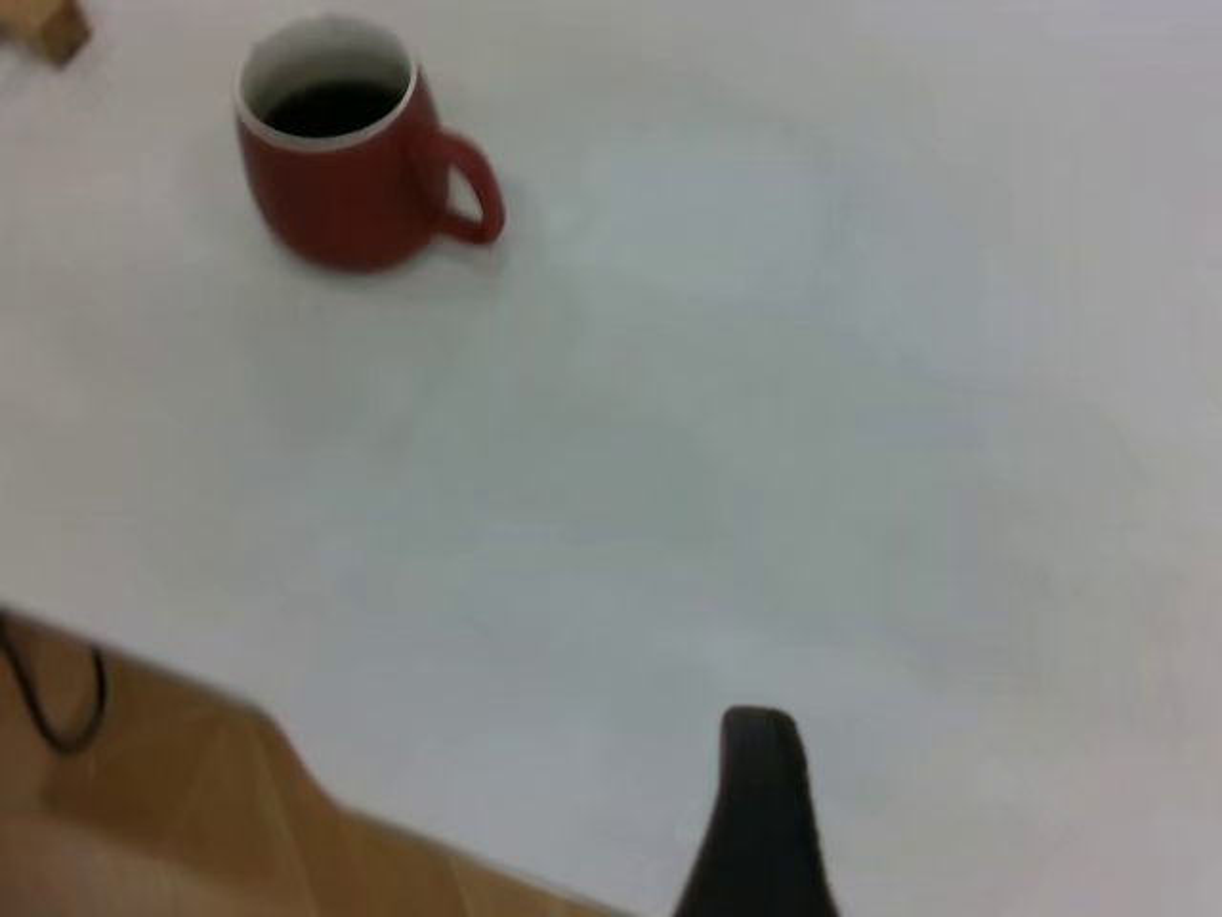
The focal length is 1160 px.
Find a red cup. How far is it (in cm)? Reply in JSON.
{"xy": [358, 199], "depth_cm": 51.8}
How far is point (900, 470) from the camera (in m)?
0.533
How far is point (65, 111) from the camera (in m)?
0.609
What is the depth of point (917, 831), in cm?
45.8
